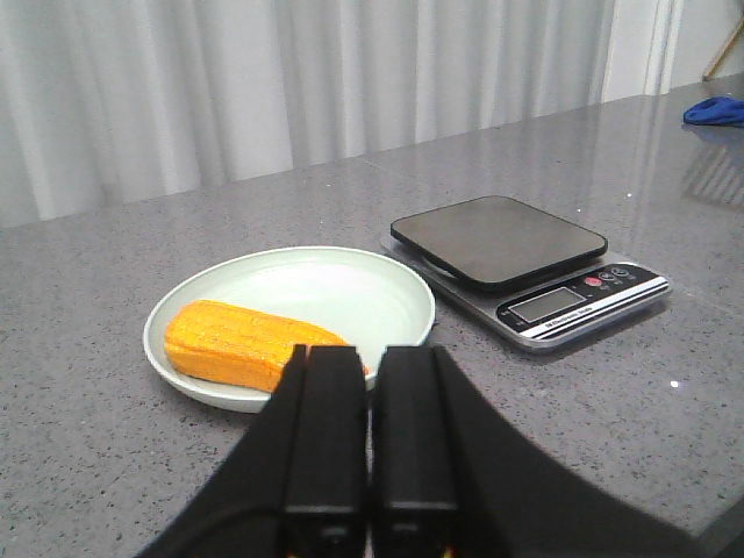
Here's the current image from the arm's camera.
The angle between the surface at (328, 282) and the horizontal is 20 degrees.
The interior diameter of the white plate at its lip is 19cm.
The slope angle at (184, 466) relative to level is 0 degrees.
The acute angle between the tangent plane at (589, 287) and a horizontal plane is 3 degrees.
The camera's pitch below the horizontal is 28 degrees.
